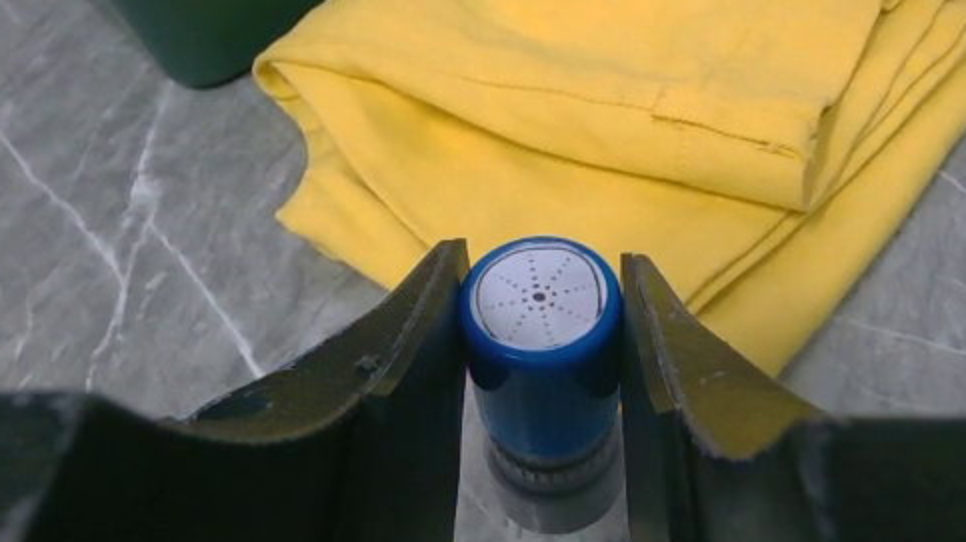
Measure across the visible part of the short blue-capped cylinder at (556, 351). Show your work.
True size ~ 1.8 cm
Opposite edges: (469, 351), (619, 351)
Size in pixels = 619 - 469 = 150 px
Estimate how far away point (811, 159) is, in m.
0.250
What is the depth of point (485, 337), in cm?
9.8
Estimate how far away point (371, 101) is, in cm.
30.6
